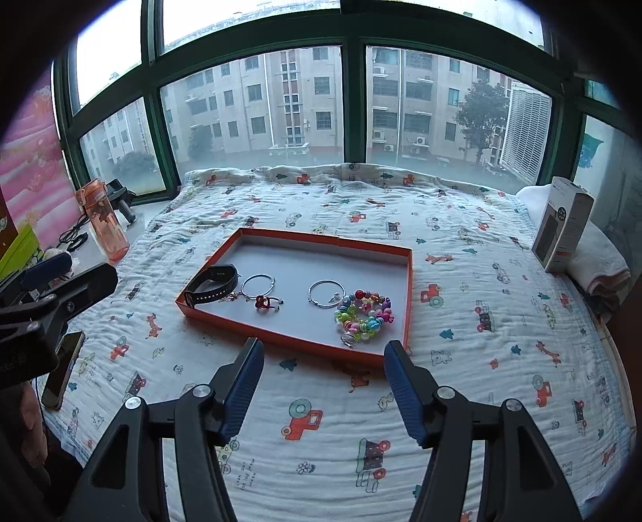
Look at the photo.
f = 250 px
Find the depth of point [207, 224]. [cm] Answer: 51.6 cm
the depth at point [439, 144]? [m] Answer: 0.543 m
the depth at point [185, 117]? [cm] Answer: 56.3 cm
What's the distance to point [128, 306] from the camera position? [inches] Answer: 13.3 in
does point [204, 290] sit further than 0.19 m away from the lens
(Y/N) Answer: Y
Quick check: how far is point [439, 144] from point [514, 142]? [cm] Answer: 25.1 cm
